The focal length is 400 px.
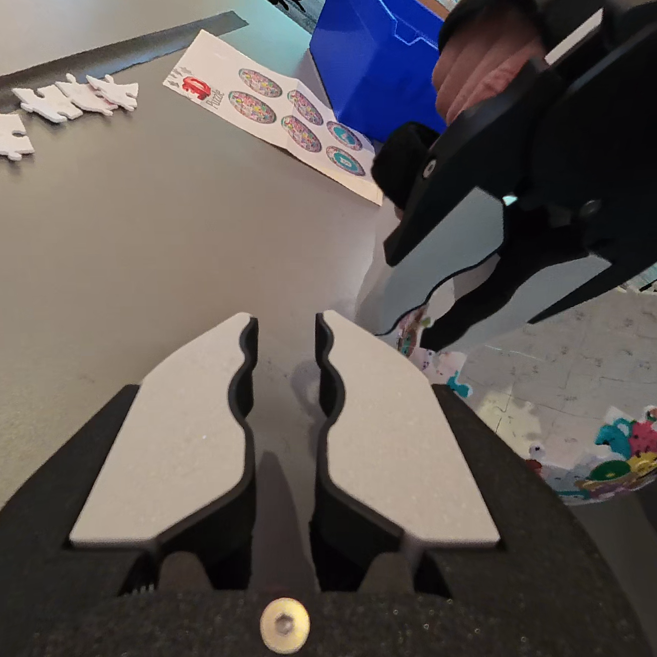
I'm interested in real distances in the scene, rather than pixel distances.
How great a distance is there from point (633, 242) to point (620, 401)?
111mm

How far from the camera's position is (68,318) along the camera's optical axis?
16.2cm

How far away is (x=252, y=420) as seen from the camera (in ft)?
0.603

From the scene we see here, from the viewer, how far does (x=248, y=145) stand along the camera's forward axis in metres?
0.326

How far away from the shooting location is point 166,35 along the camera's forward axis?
0.359m

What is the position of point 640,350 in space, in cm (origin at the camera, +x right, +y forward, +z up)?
(15.5, 22.0, -1.2)

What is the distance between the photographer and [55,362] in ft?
0.487

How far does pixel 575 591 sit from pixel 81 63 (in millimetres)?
365

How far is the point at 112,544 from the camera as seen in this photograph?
0.188ft

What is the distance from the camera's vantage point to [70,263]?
17.7 centimetres

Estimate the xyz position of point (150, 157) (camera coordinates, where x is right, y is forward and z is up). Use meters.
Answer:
(-0.115, 0.251, 0.108)

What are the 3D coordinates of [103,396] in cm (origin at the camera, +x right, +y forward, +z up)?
(-9.1, 15.2, -2.7)

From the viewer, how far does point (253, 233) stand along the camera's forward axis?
0.868 feet

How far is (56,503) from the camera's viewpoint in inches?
2.44
